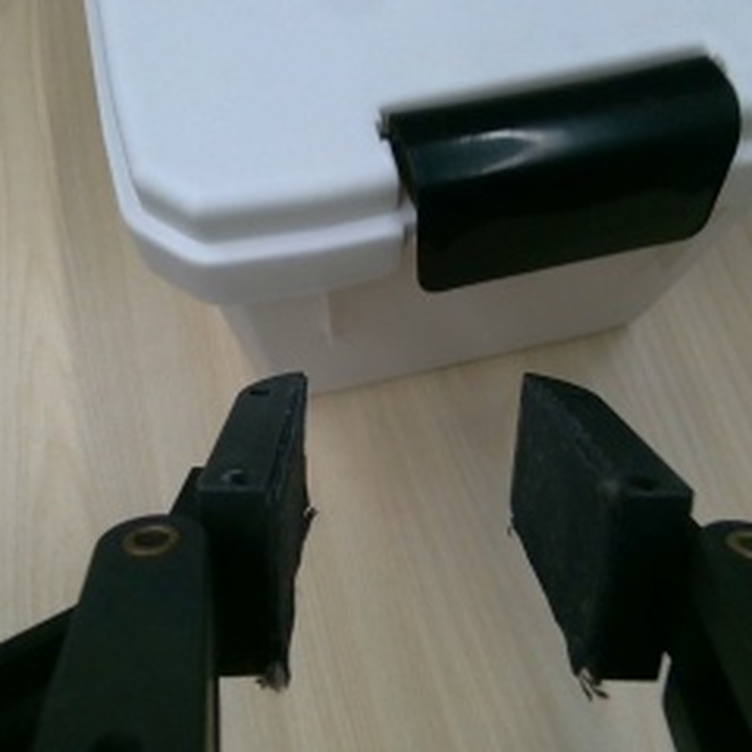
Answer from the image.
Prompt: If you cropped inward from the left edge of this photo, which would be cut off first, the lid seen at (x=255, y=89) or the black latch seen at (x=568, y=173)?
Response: The lid.

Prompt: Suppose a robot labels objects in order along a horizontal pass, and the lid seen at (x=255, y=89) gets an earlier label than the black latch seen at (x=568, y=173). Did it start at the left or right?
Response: Left.

